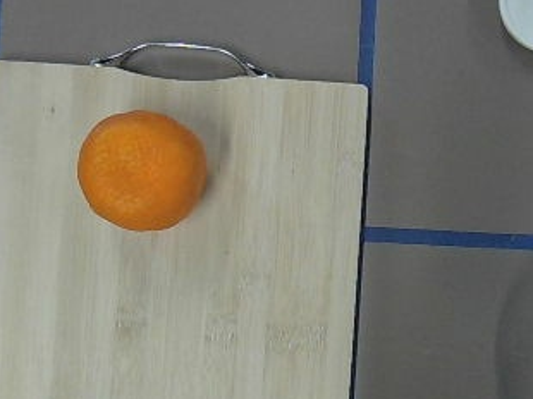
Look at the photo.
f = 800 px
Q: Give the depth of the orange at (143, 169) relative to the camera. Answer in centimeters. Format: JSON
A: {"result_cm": 44.2}
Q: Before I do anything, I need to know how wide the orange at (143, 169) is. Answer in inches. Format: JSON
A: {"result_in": 2.9}
